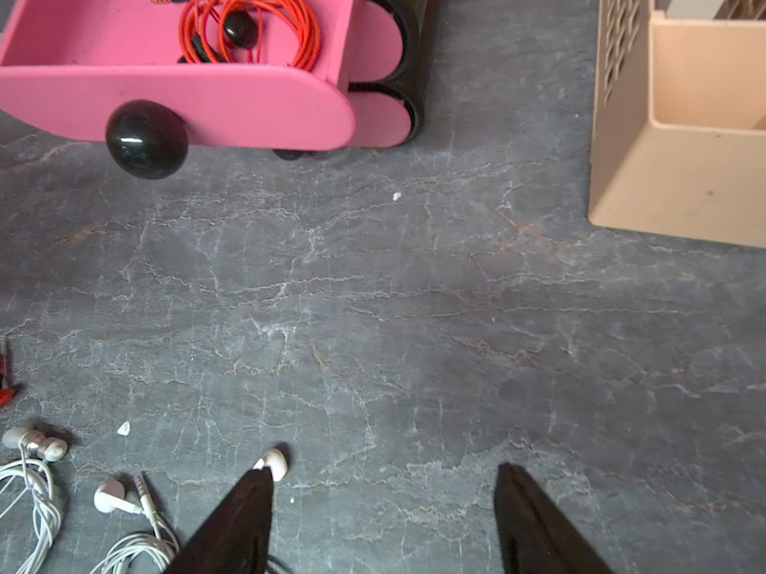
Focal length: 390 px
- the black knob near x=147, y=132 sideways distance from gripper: 9.4 cm to the left.
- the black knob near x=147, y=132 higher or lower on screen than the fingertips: Higher.
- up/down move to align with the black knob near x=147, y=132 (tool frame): 6.5 cm up.
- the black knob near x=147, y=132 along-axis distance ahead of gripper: 9.9 cm.
